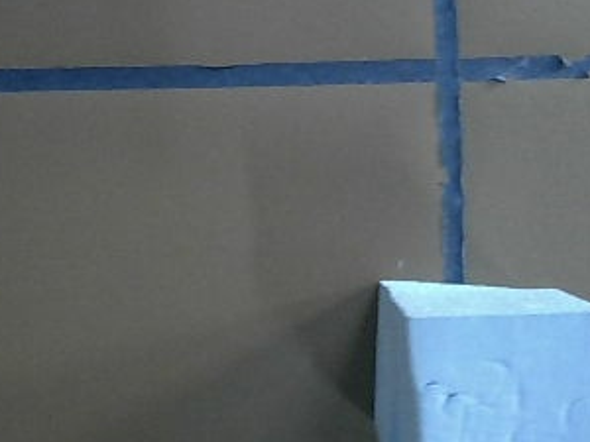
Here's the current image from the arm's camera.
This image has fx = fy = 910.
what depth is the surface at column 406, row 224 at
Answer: 39.8 cm
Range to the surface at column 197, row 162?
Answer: 39.5 cm
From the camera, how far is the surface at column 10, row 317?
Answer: 39.5 cm
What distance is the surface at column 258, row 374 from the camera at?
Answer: 39.8 cm
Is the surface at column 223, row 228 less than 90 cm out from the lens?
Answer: Yes
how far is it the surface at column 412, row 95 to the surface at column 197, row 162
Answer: 9.7 cm
